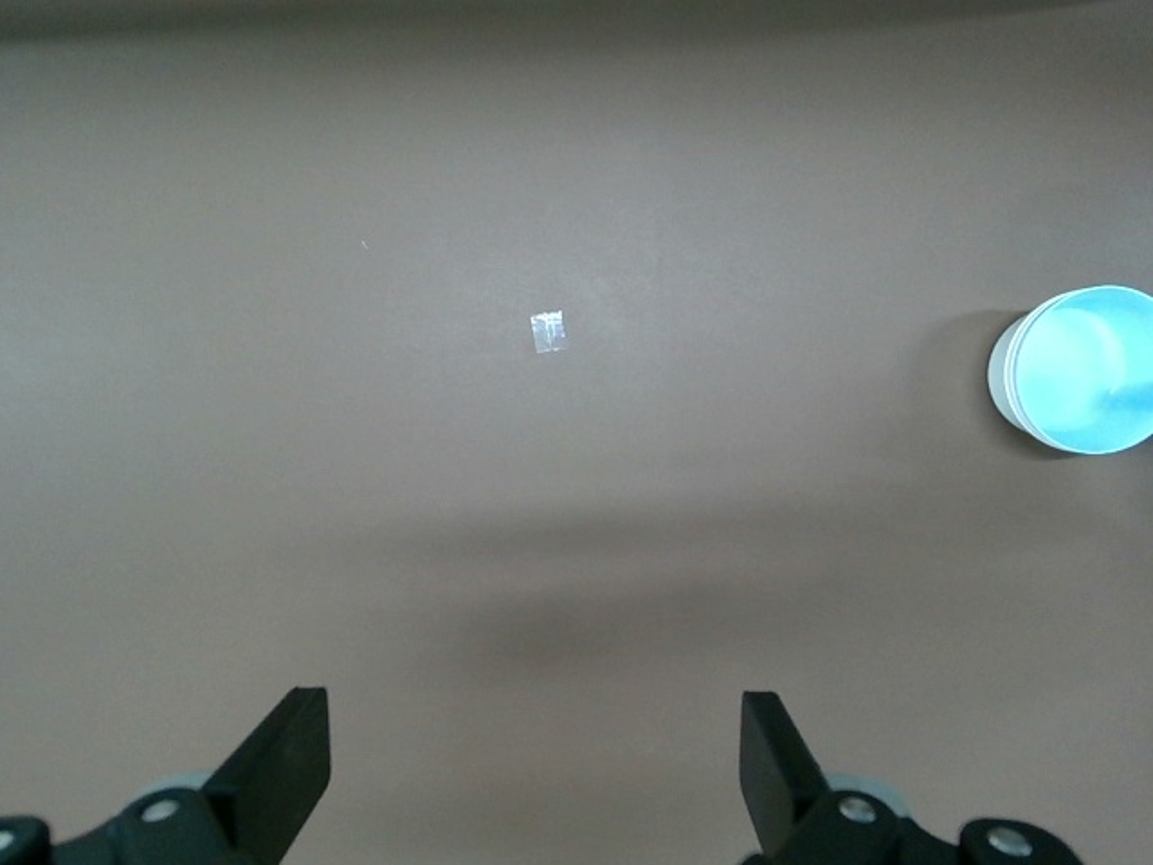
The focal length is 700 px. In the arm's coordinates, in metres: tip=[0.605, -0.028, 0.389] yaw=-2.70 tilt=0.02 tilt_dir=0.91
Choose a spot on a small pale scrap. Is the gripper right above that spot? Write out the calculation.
Small pale scrap: pixel (550, 337)
Going straight down, the gripper lands at: (580, 468)
Offset right in the image ~ -0.022 m
Offset up in the image ~ 0.105 m
Image right, in the arm's axes = (cos(yaw), sin(yaw)) = (cos(-2.70), sin(-2.70)) = (-0.904, -0.427)
Image up, in the arm's axes = (-sin(yaw), cos(yaw)) = (0.427, -0.904)
Move = offset right * image right + offset up * image up = -0.022 * (-0.904, -0.427) + 0.105 * (0.427, -0.904) = (0.065, -0.086) m
New position = tip + move = (0.605, -0.028) + (0.065, -0.086) = (0.670, -0.114) m
Length of the move = sqrt(0.065**2 + (-0.086)**2) = 0.108 m
Lined up (within 0.02 m)? 0.108 >= 0.02, so no
